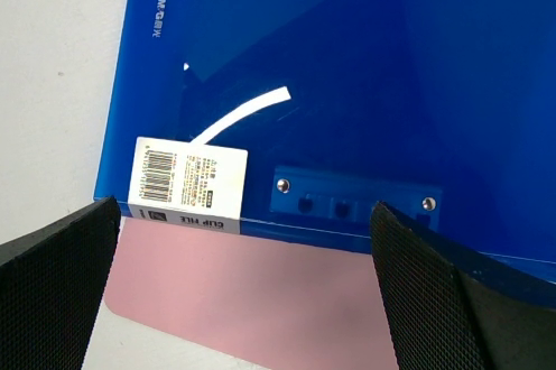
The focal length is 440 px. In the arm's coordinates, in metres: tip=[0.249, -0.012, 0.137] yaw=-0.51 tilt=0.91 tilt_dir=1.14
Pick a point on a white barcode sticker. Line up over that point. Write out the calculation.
White barcode sticker: pixel (184, 183)
Spot straight below the gripper: (270, 190)
Gap right in the picture ≈ -0.053 m
Gap up in the picture ≈ 0.004 m
Picture right, in the arm's axes = (cos(yaw), sin(yaw)) = (cos(-0.51), sin(-0.51)) = (0.873, -0.488)
Picture up, in the arm's axes = (-sin(yaw), cos(yaw)) = (0.488, 0.873)
Move = gap right × picture right + gap up × picture up = -0.053 × (0.873, -0.488) + 0.004 × (0.488, 0.873) = (-0.044, 0.029) m
Goal = tip + move = (0.249, -0.012) + (-0.044, 0.029) = (0.205, 0.017) m
Distance to move = √((-0.044)² + 0.029²) = 0.053 m
Already lined up (within 0.02 m)? 0.053 ≥ 0.02, so no
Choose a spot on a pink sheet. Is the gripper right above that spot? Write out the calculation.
Pink sheet: pixel (290, 308)
Spot straight below the gripper: (270, 190)
Gap right in the picture ≈ 0.012 m
Gap up in the picture ≈ -0.075 m
Picture right, in the arm's axes = (cos(yaw), sin(yaw)) = (cos(-0.51), sin(-0.51)) = (0.873, -0.488)
Picture up, in the arm's axes = (-sin(yaw), cos(yaw)) = (0.488, 0.873)
Move = gap right × picture right + gap up × picture up = 0.012 × (0.873, -0.488) + (-0.075) × (0.488, 0.873) = (-0.026, -0.071) m
Goal = tip + move = (0.249, -0.012) + (-0.026, -0.071) = (0.223, -0.083) m
Distance to move = √((-0.026)² + (-0.071)²) = 0.076 m
Lined up (within 0.02 m)? 0.076 ≥ 0.02, so no
